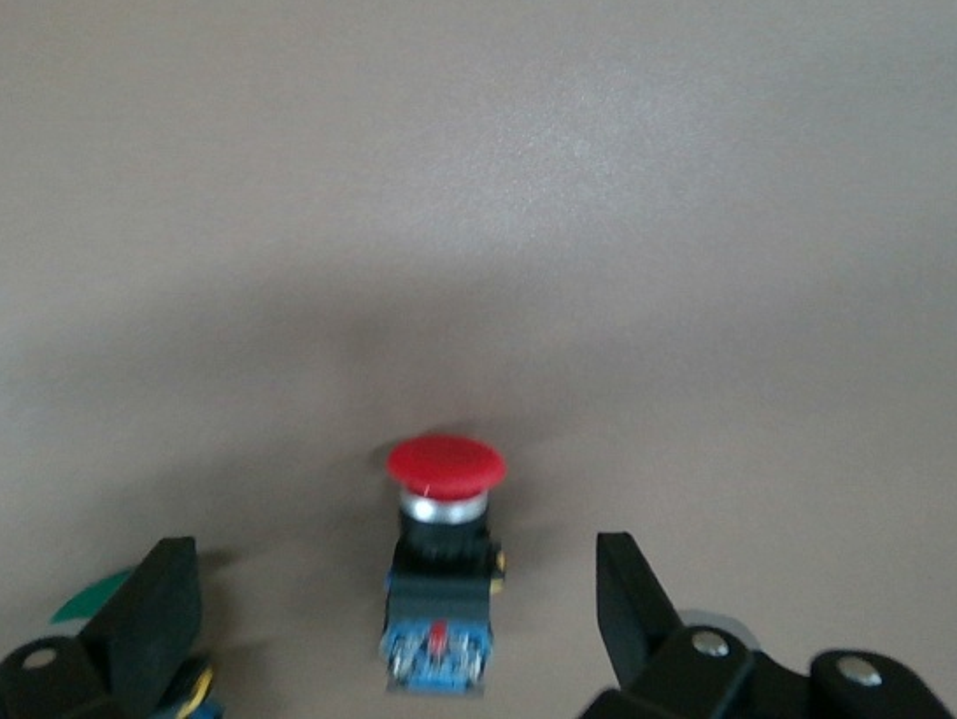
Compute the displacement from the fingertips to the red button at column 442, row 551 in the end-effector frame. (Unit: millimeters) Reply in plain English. Approximately 11 mm right, 32 mm down and 62 mm forward.
